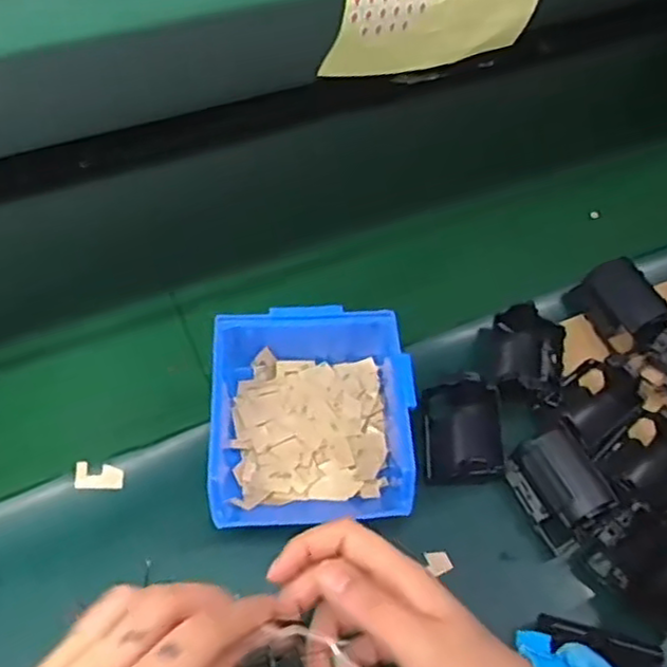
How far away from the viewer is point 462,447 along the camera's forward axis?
49.4 centimetres

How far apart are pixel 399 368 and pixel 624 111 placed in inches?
19.42

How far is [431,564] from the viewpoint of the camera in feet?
1.54

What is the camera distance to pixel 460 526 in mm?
476

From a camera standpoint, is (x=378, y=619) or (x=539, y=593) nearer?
(x=378, y=619)

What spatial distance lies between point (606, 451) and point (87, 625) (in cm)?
36.6

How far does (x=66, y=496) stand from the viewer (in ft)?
1.58

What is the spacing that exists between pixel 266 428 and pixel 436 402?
0.12 m

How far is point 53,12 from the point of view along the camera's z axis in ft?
2.93

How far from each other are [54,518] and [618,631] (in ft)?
1.19

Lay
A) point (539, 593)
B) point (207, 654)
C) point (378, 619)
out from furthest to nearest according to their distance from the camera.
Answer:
point (539, 593), point (378, 619), point (207, 654)

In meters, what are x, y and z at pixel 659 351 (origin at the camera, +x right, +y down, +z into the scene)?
(0.242, 0.014, 0.523)

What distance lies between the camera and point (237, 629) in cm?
30.2

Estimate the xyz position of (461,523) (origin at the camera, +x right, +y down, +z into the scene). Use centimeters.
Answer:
(8.5, 12.7, 47.6)

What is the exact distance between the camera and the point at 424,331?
128.8 cm

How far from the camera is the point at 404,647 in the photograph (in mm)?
328

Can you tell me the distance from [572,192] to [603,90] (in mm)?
157

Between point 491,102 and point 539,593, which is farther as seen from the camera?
point 491,102

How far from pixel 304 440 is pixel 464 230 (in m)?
0.72

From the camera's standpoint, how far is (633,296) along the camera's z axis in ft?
1.79

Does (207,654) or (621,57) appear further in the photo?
(621,57)

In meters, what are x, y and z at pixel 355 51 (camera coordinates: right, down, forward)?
(0.010, -0.119, 0.307)

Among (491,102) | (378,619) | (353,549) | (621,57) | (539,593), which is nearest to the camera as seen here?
(378,619)
